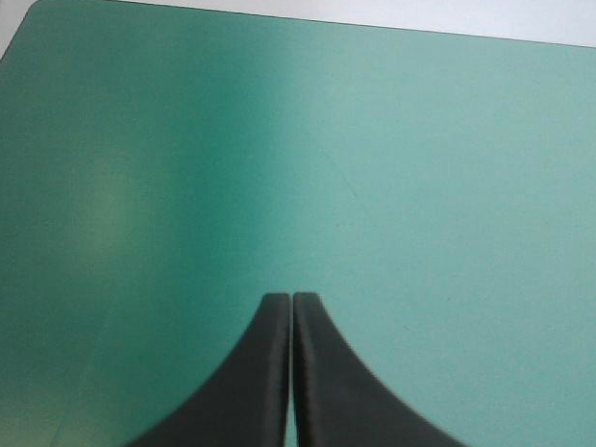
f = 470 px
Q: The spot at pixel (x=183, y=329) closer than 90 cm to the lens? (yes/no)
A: yes
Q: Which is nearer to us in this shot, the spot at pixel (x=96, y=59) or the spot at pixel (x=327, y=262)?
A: Pretty sure it's the spot at pixel (x=327, y=262).
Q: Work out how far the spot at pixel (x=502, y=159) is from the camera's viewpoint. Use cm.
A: The spot at pixel (x=502, y=159) sits about 51.5 cm away.
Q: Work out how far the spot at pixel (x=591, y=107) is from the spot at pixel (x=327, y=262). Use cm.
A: Close to 37.9 cm.
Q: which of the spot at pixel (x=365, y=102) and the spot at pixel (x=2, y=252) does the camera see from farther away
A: Probably the spot at pixel (x=365, y=102).
